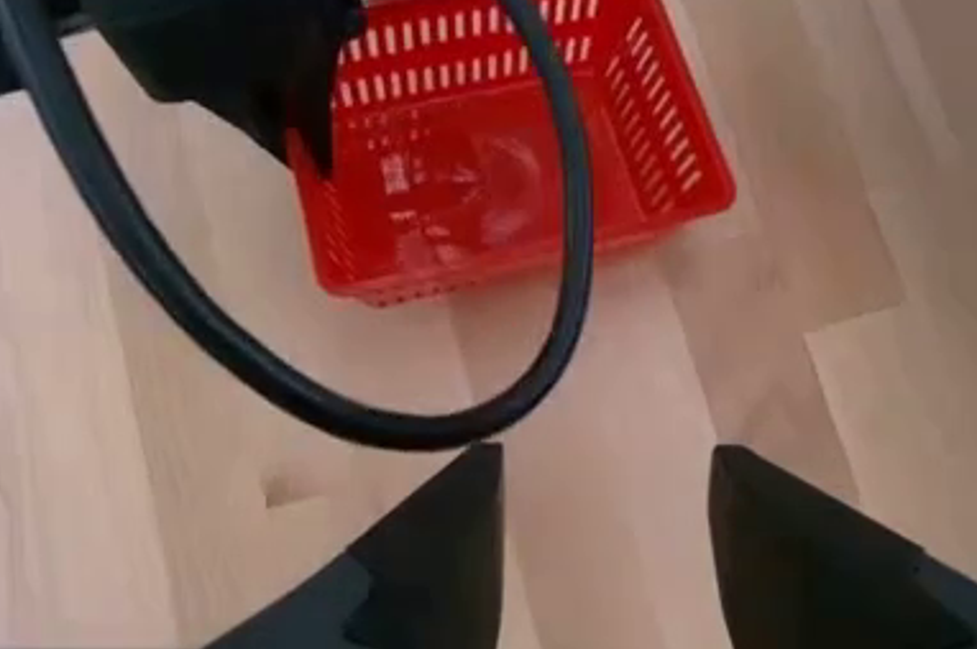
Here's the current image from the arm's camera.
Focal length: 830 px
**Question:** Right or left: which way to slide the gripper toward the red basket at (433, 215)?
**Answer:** I'd say left.

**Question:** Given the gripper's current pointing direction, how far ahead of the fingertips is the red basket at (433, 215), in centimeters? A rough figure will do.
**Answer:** Approximately 26 centimeters.

